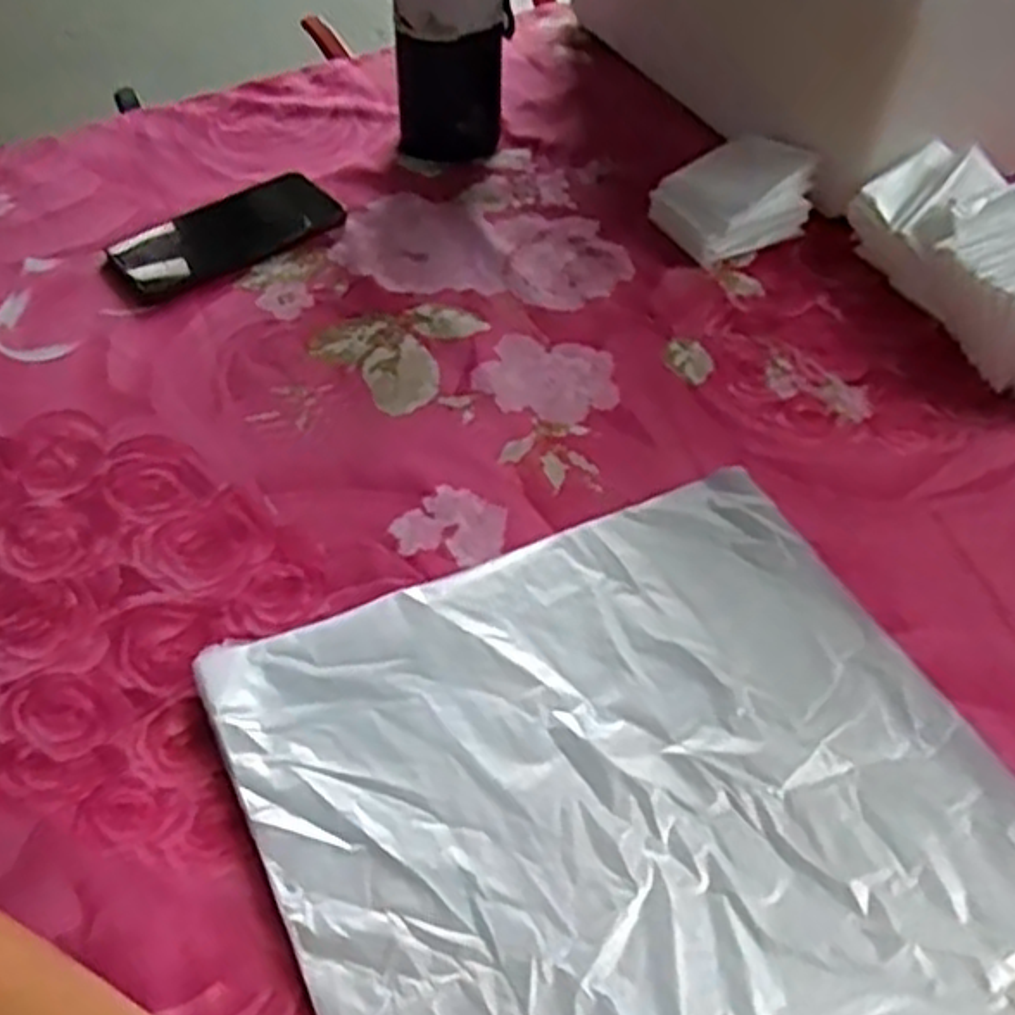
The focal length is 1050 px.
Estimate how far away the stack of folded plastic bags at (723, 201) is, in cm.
71.5
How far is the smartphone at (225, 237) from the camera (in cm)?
75.8
